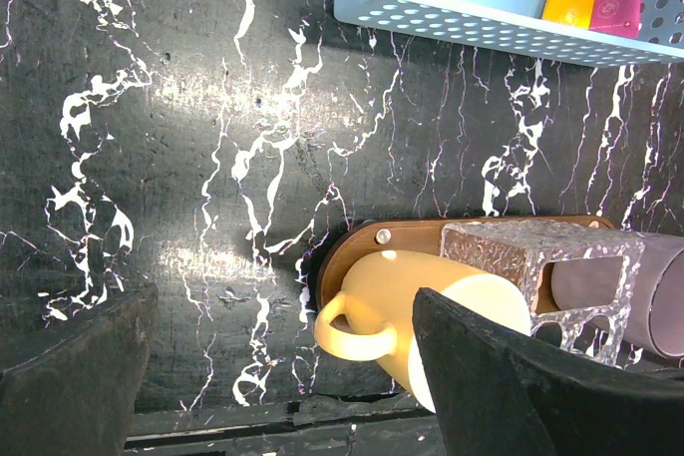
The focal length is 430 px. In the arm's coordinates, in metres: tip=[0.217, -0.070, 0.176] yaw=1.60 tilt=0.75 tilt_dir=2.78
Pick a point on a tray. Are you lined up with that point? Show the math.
Tray: pixel (415, 236)
Spot straight below the gripper: (207, 226)
Gap right in the picture ≈ 0.150 m
Gap up in the picture ≈ -0.010 m
Picture right, in the arm's axes = (cos(yaw), sin(yaw)) = (cos(1.60), sin(1.60)) = (-0.029, 1.000)
Picture up, in the arm's axes = (-sin(yaw), cos(yaw)) = (-1.000, -0.029)
Move = gap right × picture right + gap up × picture up = 0.150 × (-0.029, 1.000) + (-0.010) × (-1.000, -0.029) = (0.006, 0.150) m
Goal = tip + move = (0.217, -0.070) + (0.006, 0.150) = (0.223, 0.080) m
Distance to move = √(0.006² + 0.150²) = 0.150 m
Lined up (within 0.02 m)? 0.150 ≥ 0.02, so no
